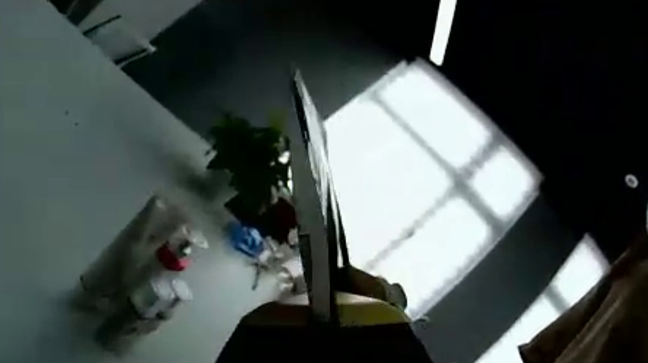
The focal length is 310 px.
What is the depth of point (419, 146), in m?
2.46
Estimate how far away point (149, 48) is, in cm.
122.3
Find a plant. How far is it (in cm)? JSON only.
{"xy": [247, 150], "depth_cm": 103.7}
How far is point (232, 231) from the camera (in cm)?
99.4
